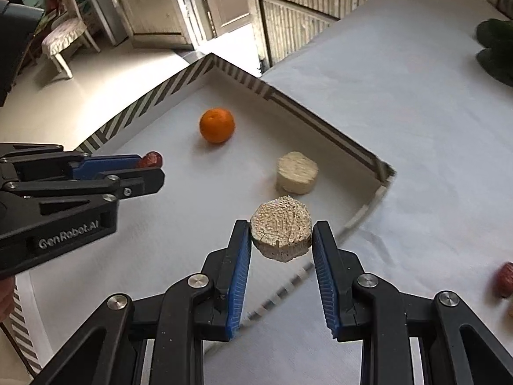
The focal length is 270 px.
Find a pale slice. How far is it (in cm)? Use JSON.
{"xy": [281, 233], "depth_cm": 11.1}
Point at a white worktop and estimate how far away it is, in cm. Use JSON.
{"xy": [428, 121], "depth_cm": 23.1}
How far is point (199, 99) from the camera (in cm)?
27.8
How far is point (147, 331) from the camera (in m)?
0.064
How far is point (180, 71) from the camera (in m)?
0.259
